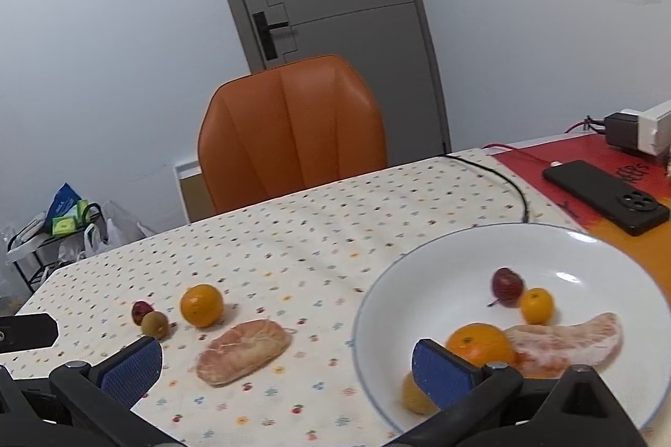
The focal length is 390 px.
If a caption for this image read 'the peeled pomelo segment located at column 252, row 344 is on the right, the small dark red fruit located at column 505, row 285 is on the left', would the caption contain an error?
yes
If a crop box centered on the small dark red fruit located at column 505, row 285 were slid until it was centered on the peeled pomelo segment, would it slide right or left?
left
